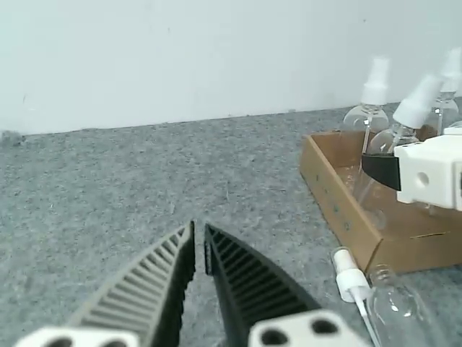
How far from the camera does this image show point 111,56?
16.67 inches

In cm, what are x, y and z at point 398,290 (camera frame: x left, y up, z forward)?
(-13.2, -9.0, 25.5)

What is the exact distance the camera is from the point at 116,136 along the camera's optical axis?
457 millimetres

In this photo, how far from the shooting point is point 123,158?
1.369ft

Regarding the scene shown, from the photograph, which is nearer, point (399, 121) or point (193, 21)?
point (399, 121)

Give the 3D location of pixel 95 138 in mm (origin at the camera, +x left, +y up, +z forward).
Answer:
(187, 51, 454)

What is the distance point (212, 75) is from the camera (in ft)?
1.522

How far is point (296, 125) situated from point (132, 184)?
254 millimetres

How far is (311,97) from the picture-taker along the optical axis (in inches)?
20.26

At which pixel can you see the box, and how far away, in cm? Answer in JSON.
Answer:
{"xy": [339, 208], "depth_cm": 30.2}

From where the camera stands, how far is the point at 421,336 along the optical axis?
0.242 metres

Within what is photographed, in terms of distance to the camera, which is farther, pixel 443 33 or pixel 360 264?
pixel 443 33

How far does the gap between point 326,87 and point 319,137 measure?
0.585ft

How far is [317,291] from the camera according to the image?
0.271 m

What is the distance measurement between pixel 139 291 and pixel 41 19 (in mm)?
415

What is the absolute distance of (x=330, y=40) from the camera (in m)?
0.467

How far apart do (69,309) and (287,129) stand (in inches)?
13.77

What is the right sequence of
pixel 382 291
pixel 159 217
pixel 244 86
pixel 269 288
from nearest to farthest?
1. pixel 269 288
2. pixel 382 291
3. pixel 159 217
4. pixel 244 86
